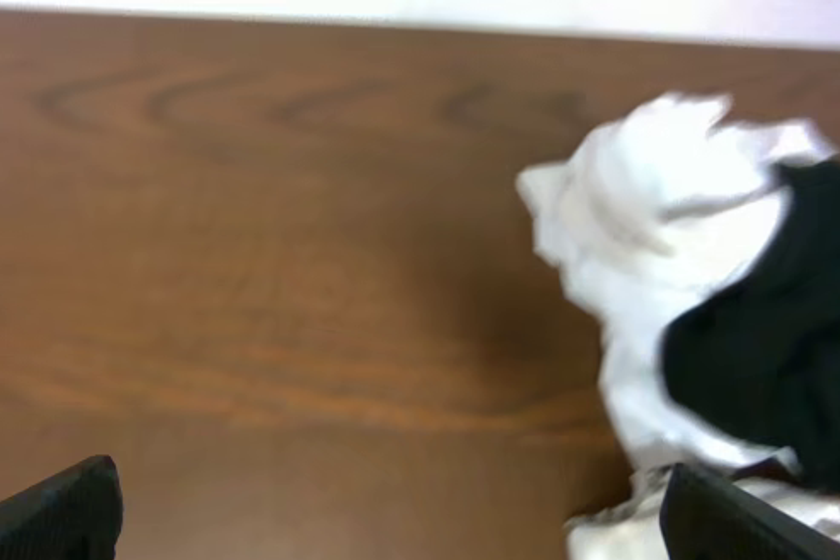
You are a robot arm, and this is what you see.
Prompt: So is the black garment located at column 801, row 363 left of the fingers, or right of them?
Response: Right

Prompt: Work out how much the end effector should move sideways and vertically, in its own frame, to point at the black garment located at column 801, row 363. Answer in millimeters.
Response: Right 230 mm, then down 87 mm

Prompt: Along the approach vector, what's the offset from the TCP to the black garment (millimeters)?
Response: 196 mm

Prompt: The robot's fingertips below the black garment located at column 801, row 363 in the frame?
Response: Yes

